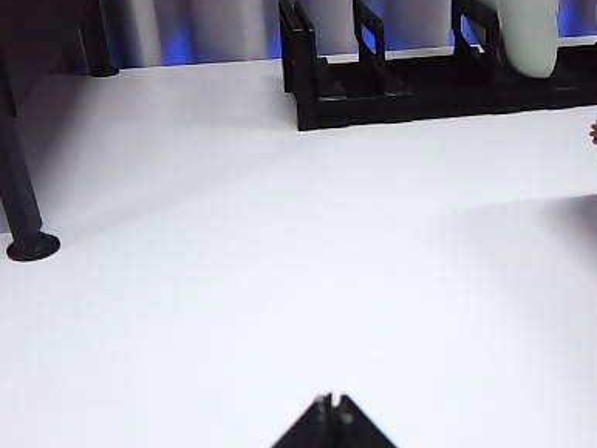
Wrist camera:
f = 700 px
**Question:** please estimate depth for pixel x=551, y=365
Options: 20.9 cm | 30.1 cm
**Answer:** 30.1 cm

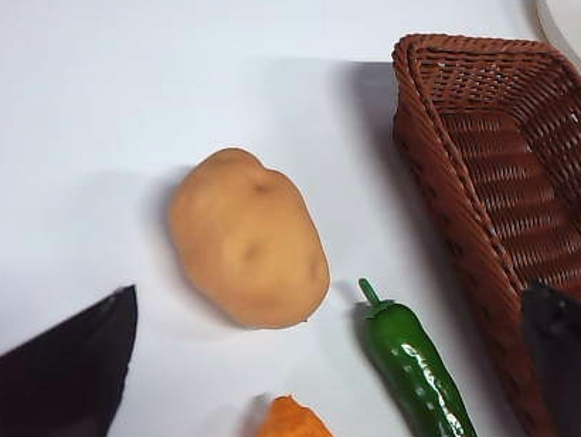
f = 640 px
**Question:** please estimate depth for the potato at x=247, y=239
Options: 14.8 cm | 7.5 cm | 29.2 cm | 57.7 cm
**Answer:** 29.2 cm

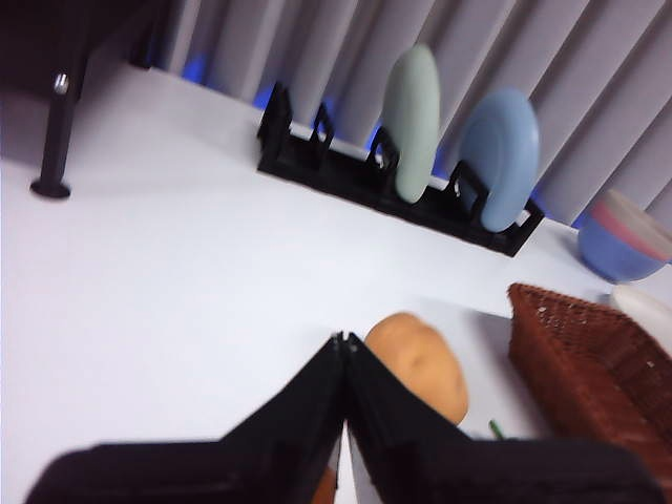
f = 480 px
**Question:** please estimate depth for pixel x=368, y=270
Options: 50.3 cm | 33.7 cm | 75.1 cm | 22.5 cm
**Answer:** 50.3 cm

